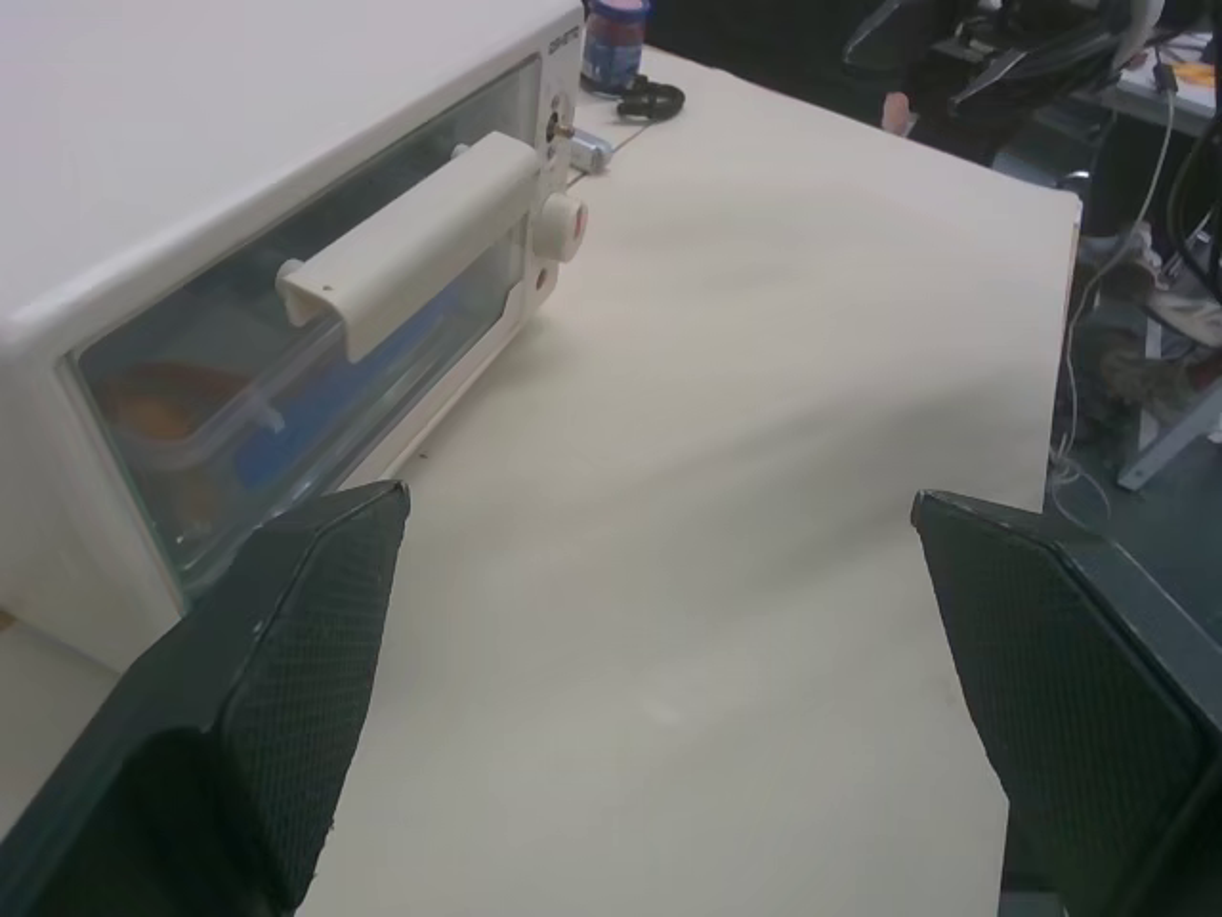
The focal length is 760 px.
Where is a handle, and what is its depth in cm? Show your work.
Location: (411, 239)
Opposite edges: (388, 205), (449, 281)
Apparent size = sqrt((449 - 388)^2 + (281 - 205)^2) = 97 px
Actual size ≈ 3.0 cm
Distance from the camera = focal length * actual size / apparent size = 760 * 3.0 / 97 = 23.5 cm
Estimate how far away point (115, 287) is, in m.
0.163
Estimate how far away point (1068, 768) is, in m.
0.069
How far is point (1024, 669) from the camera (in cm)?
7.6
